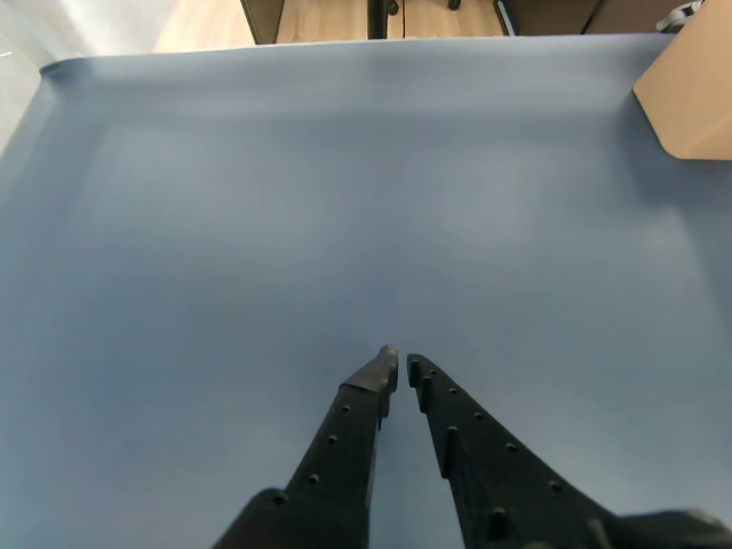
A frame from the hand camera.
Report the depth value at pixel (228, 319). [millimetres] Approximately 184 millimetres
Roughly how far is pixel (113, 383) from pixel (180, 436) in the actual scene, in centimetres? Approximately 4.0 centimetres
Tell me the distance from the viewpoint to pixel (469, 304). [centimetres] Approximately 18.3 centimetres
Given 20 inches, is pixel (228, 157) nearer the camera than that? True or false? True
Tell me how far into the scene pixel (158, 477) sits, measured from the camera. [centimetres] Approximately 15.7 centimetres
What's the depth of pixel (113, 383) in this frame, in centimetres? Approximately 17.4 centimetres
